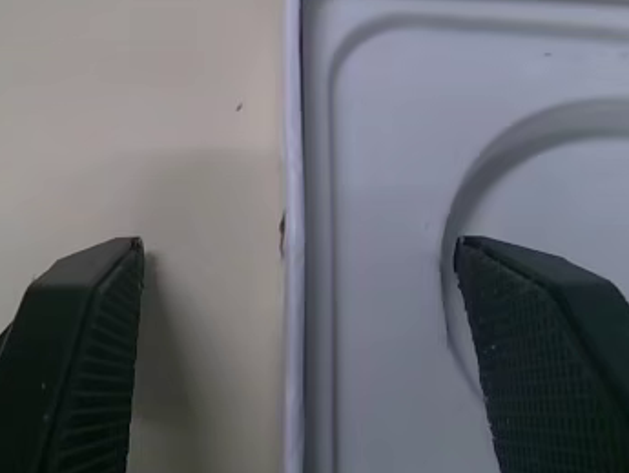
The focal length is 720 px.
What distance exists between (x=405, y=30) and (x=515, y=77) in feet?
0.06

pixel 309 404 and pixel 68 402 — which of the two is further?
pixel 309 404

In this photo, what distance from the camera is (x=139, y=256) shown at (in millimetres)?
99

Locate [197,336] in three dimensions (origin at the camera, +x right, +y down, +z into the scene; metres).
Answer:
(-0.017, 0.014, 0.101)

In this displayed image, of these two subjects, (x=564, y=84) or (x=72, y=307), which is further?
(x=564, y=84)

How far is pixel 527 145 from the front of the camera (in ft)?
0.37

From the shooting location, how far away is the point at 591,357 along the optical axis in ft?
0.23

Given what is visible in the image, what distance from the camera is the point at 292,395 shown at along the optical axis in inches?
3.92

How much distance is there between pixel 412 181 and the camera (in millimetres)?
107

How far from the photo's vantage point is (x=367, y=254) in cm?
10.4

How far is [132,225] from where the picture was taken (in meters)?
0.10

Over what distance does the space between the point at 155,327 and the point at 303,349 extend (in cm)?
2.1

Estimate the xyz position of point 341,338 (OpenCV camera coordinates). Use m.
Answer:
(0.004, 0.014, 0.102)

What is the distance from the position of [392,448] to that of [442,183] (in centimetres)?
3.8

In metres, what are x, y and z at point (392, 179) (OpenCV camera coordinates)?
(0.011, -0.008, 0.106)

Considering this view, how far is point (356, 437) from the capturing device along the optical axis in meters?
0.10

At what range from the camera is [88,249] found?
0.10 m

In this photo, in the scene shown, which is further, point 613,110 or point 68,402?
point 613,110

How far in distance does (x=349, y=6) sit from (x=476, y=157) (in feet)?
0.10

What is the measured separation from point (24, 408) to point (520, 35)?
9.2cm

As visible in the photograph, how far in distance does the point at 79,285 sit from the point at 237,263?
0.03m
